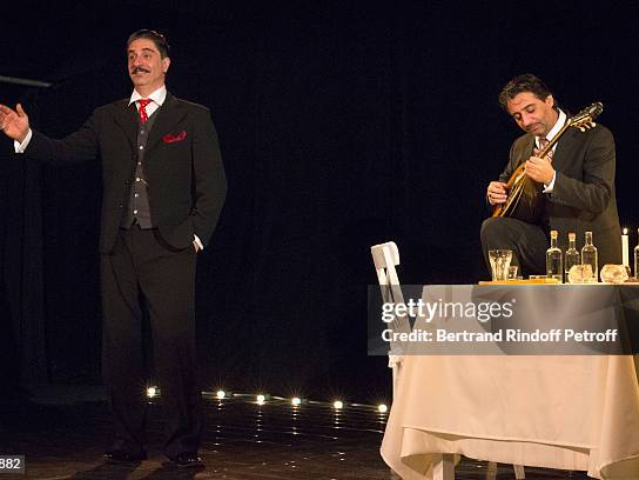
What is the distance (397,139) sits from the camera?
648 centimetres

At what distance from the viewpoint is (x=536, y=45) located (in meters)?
5.81

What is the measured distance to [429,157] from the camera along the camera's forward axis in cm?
633

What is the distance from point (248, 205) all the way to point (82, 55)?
159cm

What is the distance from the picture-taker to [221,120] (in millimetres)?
7383

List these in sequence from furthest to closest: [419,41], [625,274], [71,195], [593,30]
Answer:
[71,195]
[419,41]
[593,30]
[625,274]

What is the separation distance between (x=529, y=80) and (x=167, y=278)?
5.03 feet

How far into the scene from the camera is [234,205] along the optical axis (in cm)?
731

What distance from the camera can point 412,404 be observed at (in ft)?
11.9

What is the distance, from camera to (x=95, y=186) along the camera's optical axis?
7.92 metres

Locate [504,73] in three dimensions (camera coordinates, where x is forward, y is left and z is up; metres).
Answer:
(6.01, -0.95, 0.85)

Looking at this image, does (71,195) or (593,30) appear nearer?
(593,30)

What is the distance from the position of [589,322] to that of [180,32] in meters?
4.71

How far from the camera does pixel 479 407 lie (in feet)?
11.6

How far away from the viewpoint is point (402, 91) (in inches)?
254

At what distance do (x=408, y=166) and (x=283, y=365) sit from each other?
151 centimetres

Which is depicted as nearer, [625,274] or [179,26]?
[625,274]

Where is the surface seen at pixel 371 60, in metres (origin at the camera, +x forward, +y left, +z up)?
(6.63, -0.30, 1.02)

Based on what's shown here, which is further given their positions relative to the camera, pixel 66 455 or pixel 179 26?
pixel 179 26

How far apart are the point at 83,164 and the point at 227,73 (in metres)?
1.31

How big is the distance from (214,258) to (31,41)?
1.88 m

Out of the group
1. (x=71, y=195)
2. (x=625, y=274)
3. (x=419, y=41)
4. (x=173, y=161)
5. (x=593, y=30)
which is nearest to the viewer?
(x=625, y=274)

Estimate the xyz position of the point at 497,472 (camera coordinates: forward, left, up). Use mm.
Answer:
(4377, -666, -868)
